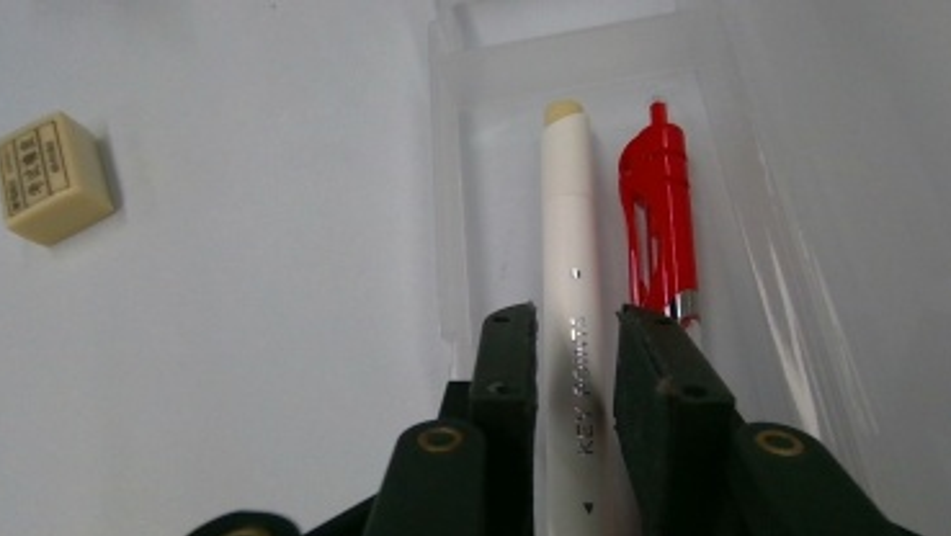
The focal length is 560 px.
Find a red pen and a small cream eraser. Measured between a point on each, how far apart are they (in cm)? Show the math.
Red pen: at (655, 197), depth ≈ 12.7 cm
Small cream eraser: at (55, 199), depth ≈ 15.1 cm
Gap in the image plane ≈ 15.7 cm
Depth gap = 15.1 - 12.7 = 2.4 cm
Total distance = sqrt(gap in the image plane^2 + depth gap^2) = sqrt(15.7^2 + 2.4^2) = 15.9 cm
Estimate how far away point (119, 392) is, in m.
0.141
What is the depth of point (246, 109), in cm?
17.1
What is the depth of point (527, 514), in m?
0.071
